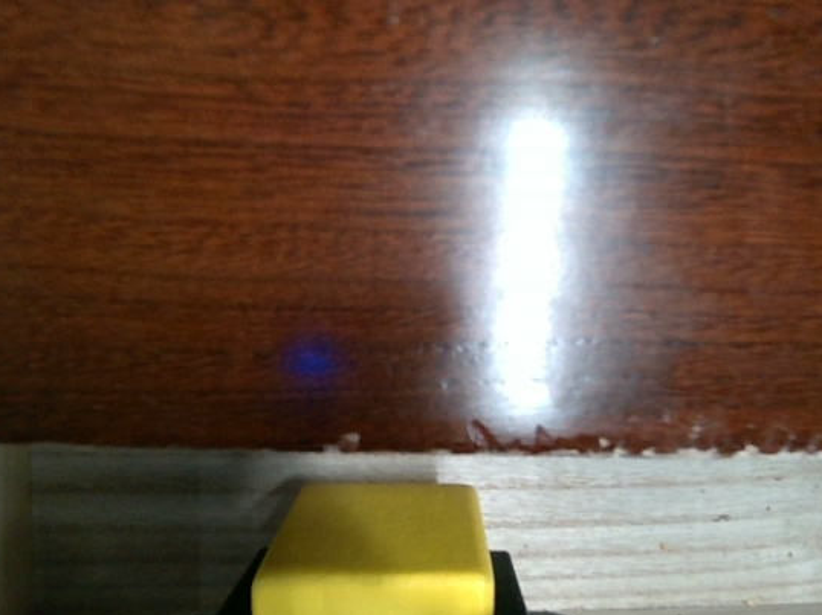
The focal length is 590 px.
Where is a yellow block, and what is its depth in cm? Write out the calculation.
Position in the image: (373, 586)
Endpoints: (254, 608), (492, 608)
Apparent size = 492 - 254 = 238 px
Actual size ≈ 4.9 cm
Depth = focal length · actual size / apparent size = 590 · 4.9 / 238 = 12.1 cm
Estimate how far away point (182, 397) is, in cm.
9.2
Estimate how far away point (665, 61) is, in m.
0.096
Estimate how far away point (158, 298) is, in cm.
9.0
